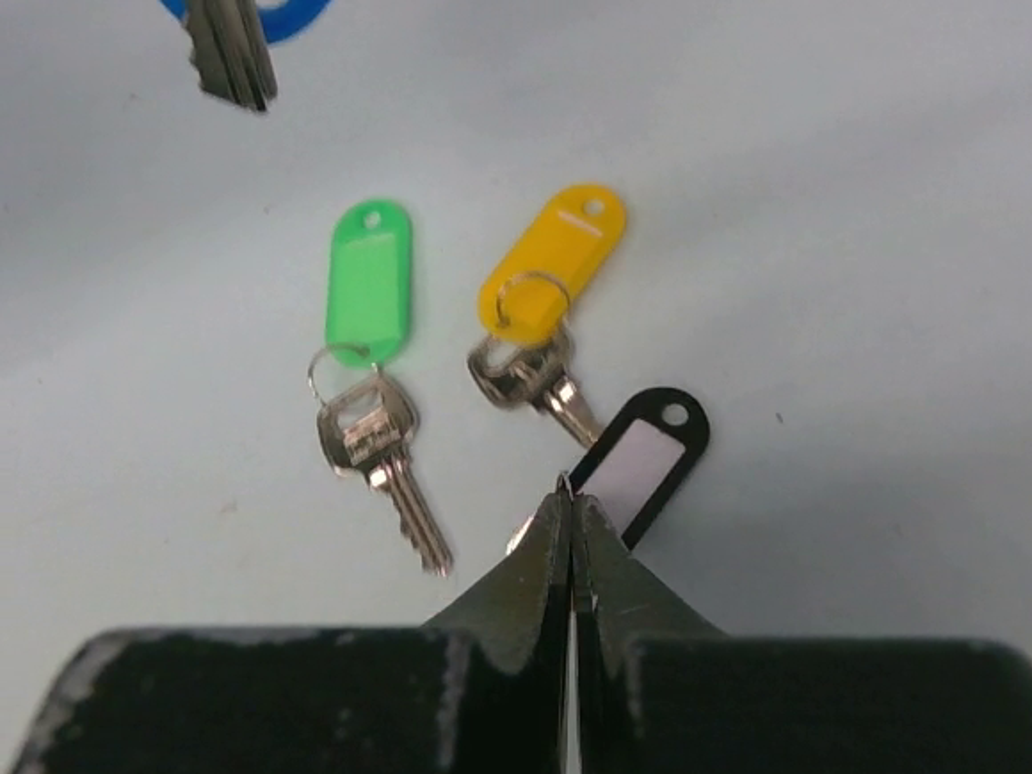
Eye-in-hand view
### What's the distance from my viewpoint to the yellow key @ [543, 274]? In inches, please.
That's 6.6 inches.

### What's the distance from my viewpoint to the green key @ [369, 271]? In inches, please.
That's 7.0 inches.

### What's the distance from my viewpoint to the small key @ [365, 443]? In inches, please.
That's 6.8 inches.

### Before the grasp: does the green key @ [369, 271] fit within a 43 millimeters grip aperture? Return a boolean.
true

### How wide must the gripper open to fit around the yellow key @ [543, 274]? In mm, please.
Around 20 millimeters, I'd say.

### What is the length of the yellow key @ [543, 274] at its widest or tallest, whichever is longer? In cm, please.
Approximately 4.7 centimeters.

